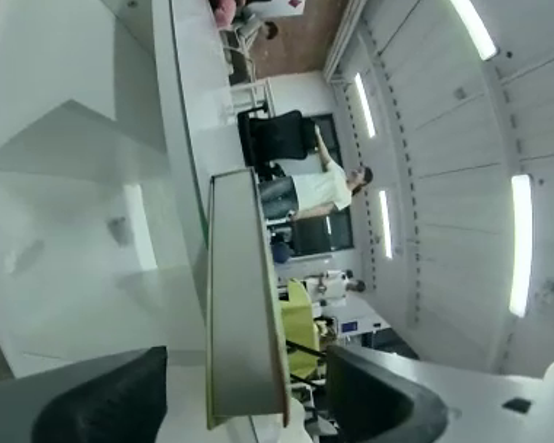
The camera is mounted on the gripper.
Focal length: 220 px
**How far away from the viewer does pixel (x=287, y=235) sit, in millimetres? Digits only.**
5363

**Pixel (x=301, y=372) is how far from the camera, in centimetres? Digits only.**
219.3

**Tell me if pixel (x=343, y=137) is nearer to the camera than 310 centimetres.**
No.

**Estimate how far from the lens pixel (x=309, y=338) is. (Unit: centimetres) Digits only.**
216.7

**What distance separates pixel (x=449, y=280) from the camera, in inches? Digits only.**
111.8

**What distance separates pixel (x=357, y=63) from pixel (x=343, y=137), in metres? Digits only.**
1.685

